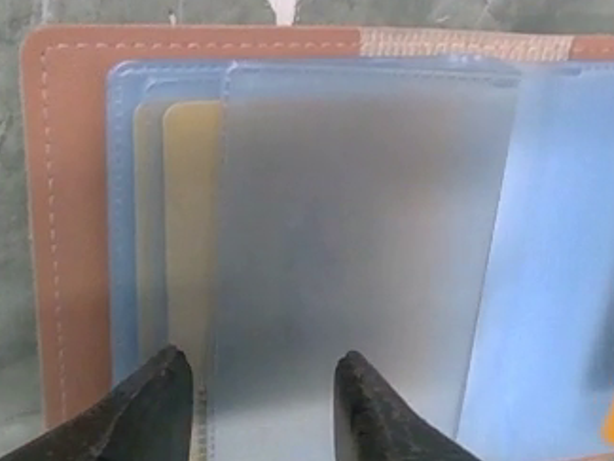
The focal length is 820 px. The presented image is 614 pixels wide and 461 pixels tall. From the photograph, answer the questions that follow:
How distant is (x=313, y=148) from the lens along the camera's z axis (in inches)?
5.94

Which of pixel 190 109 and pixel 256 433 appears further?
pixel 256 433

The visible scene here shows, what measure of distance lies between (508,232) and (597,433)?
7.0cm

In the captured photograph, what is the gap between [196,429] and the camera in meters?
0.164

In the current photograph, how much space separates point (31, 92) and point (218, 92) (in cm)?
3.1

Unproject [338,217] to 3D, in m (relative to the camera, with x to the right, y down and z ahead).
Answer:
(0.006, -0.002, 0.157)

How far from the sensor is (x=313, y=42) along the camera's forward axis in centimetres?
14.8

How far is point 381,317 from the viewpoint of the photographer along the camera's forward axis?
16.8cm

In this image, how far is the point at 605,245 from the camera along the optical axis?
0.589ft

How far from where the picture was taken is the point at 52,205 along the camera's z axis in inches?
5.61

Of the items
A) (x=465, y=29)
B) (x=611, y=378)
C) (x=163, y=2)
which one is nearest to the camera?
(x=163, y=2)

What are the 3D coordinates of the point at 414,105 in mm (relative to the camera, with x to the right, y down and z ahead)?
(20, -23, 154)

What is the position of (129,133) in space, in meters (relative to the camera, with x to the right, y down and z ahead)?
(-0.031, -0.017, 0.142)

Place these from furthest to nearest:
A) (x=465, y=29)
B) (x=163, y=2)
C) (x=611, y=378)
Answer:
(x=611, y=378), (x=465, y=29), (x=163, y=2)

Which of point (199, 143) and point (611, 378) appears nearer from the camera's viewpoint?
point (199, 143)

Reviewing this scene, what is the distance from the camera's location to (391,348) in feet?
0.564

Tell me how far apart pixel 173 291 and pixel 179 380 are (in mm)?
19

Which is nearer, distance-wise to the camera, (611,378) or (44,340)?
(44,340)

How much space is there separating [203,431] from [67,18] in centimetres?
8.4

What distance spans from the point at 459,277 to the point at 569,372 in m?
0.044

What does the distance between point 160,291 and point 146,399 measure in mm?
41

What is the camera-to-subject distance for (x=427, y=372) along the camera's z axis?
0.178 meters

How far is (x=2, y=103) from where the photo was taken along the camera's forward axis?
13.5 centimetres
